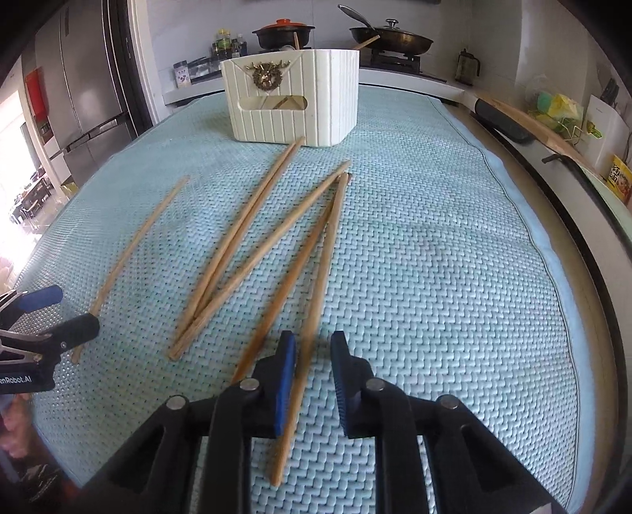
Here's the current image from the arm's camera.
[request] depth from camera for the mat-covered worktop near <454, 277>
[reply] approximately 15.2cm
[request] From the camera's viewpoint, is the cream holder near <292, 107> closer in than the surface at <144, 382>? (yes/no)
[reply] no
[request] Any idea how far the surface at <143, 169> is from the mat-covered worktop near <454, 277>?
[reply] approximately 42.8cm
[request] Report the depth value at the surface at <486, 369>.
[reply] approximately 11.1cm
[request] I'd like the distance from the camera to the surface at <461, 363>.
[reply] approximately 11.6cm
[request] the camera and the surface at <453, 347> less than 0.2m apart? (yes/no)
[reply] yes
